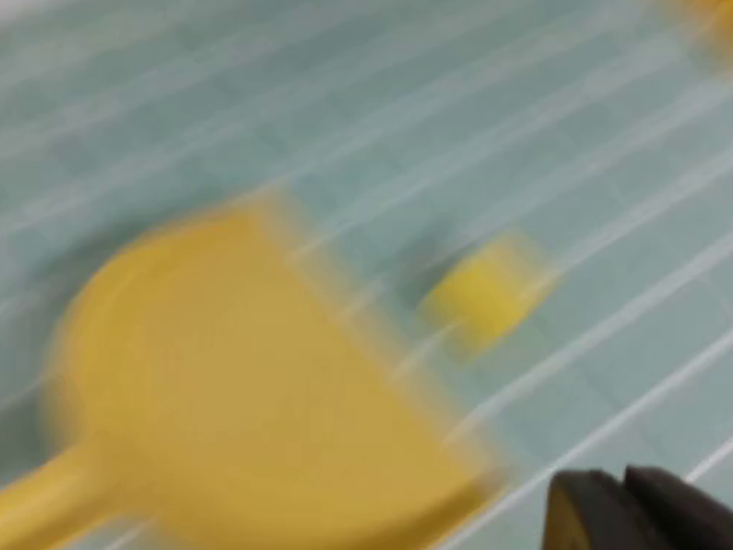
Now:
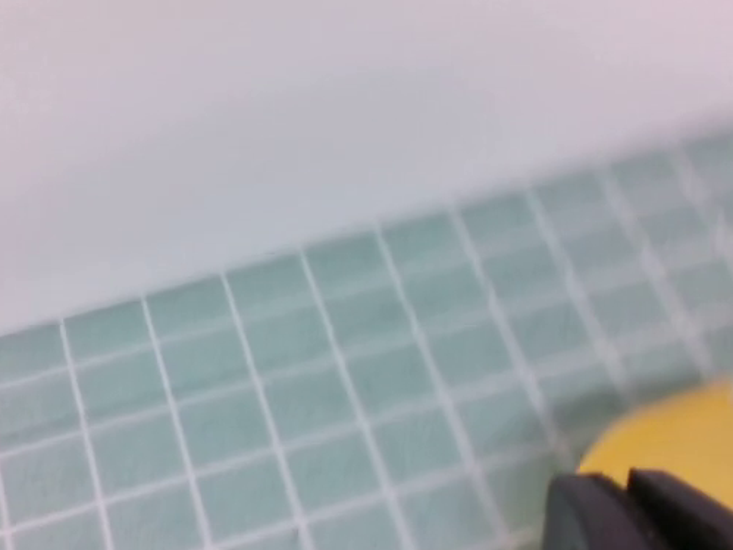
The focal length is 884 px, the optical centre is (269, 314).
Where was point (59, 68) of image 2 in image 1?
out of view
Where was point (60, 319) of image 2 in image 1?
out of view
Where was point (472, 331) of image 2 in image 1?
[77, 123]
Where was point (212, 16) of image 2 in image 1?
out of view
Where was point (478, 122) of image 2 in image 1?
out of view
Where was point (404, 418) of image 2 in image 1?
[15, 231]
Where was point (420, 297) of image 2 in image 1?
[13, 96]
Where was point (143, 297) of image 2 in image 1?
out of view
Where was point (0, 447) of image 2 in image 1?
out of view
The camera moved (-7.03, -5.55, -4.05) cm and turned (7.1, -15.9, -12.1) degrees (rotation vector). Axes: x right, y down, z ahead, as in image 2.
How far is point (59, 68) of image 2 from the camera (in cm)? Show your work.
Match in image 1: out of view, so can't triangulate
Depth by eye ≈ 35.0 cm
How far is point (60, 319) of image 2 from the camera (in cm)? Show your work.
Match in image 1: out of view, so can't triangulate
Depth by eye ≈ 52.3 cm
